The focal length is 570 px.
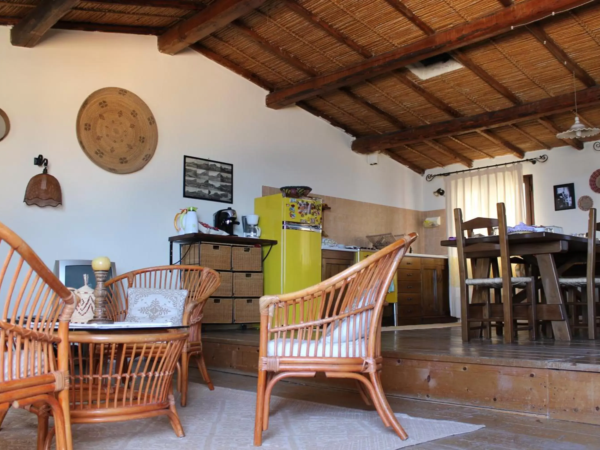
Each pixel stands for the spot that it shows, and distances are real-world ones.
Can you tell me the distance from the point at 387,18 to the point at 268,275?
9.42ft

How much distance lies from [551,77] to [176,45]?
3900 mm

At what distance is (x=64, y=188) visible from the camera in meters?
5.12

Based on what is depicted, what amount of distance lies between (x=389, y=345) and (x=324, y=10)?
126 inches

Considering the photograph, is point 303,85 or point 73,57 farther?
point 303,85

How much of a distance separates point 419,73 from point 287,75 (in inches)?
59.3

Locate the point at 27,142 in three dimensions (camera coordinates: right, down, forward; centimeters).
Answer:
(-237, -71, 493)

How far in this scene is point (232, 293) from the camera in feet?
18.8

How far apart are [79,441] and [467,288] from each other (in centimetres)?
282

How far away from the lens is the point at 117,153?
548 centimetres

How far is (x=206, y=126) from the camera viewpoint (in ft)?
20.6

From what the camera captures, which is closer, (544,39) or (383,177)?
(544,39)

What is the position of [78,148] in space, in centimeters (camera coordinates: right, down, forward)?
(-204, -71, 523)

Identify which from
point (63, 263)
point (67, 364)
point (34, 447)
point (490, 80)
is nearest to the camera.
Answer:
point (67, 364)

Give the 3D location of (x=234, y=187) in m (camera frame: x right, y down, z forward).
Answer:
(-0.74, -0.43, 6.45)

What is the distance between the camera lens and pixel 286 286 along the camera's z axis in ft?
19.8

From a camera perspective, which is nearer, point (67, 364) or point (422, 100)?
point (67, 364)

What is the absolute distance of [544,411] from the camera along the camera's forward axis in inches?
104

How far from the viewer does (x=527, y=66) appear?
5.84m

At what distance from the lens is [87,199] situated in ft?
17.3

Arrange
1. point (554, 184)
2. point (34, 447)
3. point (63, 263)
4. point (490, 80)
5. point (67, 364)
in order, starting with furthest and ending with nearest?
1. point (554, 184)
2. point (490, 80)
3. point (63, 263)
4. point (34, 447)
5. point (67, 364)

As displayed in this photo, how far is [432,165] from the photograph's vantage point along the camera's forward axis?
29.1ft

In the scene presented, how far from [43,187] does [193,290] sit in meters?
1.88
